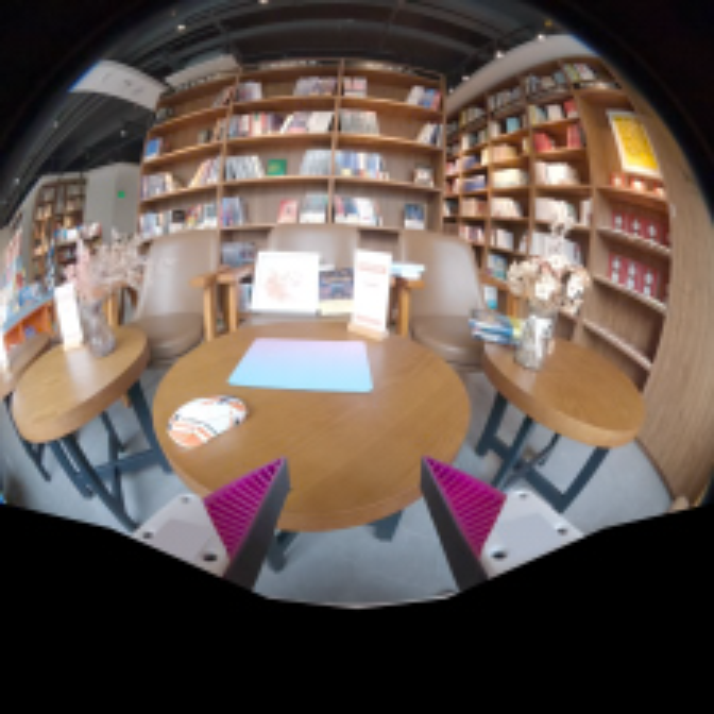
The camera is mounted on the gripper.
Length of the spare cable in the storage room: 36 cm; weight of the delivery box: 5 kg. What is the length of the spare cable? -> 36 cm
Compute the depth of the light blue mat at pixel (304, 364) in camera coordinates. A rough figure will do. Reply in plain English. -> About 54 cm.
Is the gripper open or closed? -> Open
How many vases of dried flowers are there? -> Two
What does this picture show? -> A gripper faces a round wooden table with a pink-and-blue mat on it, in a room with chairs, dried flowers and tall bookshelves.
